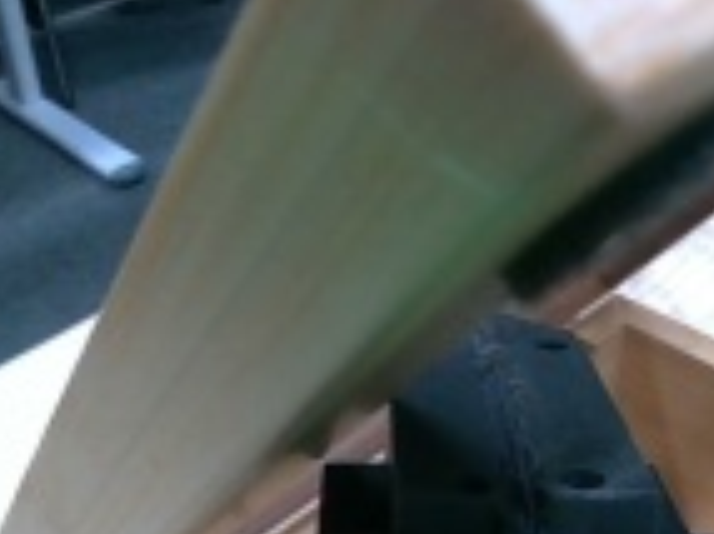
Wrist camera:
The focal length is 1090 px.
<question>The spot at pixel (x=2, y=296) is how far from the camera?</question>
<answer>About 1.668 metres</answer>
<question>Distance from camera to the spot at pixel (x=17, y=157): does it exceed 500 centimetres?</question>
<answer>No</answer>
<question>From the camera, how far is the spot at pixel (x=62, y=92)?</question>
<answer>About 2.276 metres</answer>
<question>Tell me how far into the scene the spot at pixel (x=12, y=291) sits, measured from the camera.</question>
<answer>About 1.676 metres</answer>
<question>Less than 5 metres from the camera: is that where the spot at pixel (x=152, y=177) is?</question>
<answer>Yes</answer>
